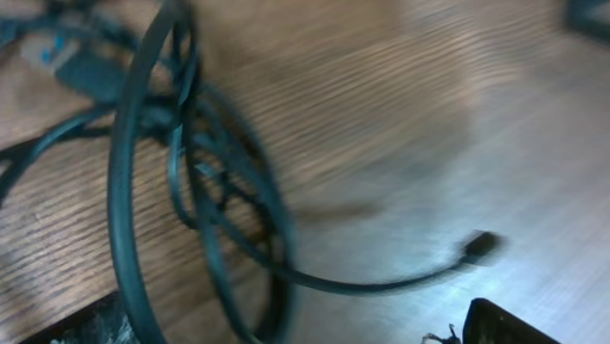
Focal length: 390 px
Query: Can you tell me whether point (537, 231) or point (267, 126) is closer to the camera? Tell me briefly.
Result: point (267, 126)
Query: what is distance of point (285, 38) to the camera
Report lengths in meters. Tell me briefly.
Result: The camera is 0.179 m from point (285, 38).
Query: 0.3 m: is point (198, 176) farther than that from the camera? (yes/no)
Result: no
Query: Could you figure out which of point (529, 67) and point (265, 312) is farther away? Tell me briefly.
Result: I'd go with point (529, 67).
